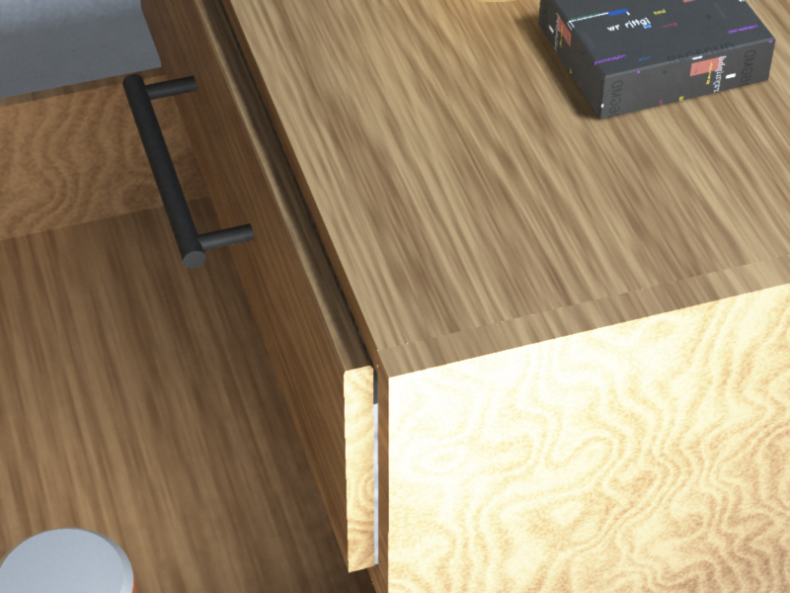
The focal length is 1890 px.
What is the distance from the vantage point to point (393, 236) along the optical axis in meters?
0.77

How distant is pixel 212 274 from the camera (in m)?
1.17

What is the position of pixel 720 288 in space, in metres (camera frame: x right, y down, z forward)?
(0.129, -0.003, 0.748)

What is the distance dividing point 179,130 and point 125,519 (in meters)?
0.26

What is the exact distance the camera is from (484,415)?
749mm

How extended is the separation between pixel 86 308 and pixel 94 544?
0.30m

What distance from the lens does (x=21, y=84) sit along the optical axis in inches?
52.24

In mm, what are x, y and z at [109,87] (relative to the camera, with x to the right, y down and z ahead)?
(-171, -125, 1134)

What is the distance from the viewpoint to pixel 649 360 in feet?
2.48

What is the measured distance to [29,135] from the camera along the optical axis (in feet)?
3.74

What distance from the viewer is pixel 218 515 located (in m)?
1.04

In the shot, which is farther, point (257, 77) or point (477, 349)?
point (257, 77)

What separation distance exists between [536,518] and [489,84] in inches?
7.53

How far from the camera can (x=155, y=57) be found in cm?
134.8

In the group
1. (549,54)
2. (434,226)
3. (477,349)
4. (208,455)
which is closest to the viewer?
(477,349)

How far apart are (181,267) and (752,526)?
0.45 metres

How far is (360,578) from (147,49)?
49.9cm

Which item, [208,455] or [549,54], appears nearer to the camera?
[549,54]

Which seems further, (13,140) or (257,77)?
(13,140)

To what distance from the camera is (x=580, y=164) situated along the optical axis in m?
0.80

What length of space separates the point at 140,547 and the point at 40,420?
111mm

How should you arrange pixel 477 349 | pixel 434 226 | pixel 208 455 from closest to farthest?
pixel 477 349
pixel 434 226
pixel 208 455

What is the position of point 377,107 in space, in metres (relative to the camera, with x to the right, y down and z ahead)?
(-0.008, -0.082, 0.825)
